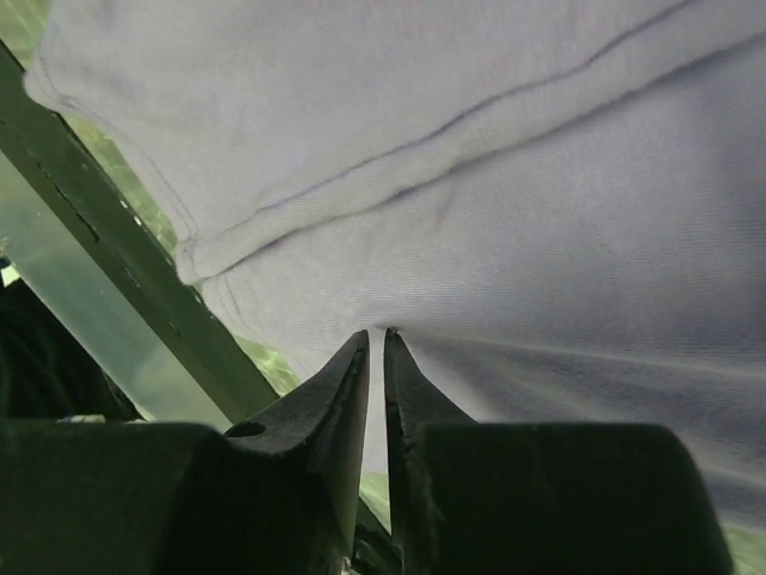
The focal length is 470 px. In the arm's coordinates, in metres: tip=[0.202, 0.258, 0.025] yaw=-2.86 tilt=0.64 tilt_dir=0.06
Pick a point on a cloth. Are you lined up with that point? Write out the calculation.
Cloth: at (520, 182)
Spot straight below the gripper: (387, 331)
Offset right in the image ≈ 0.030 m
Offset up in the image ≈ 0.059 m
Image right, in the arm's axes = (cos(yaw), sin(yaw)) = (cos(-2.86), sin(-2.86)) = (-0.961, -0.278)
Image up, in the arm's axes = (-sin(yaw), cos(yaw)) = (0.278, -0.961)
Move = offset right * image right + offset up * image up = 0.030 * (-0.961, -0.278) + 0.059 * (0.278, -0.961) = (-0.012, -0.065) m
Goal = tip + move = (0.202, 0.258) + (-0.012, -0.065) = (0.190, 0.193) m
Length of the move = sqrt((-0.012)^2 + (-0.065)^2) = 0.066 m
Lined up (within 0.02 m)? 0.066 >= 0.02, so no
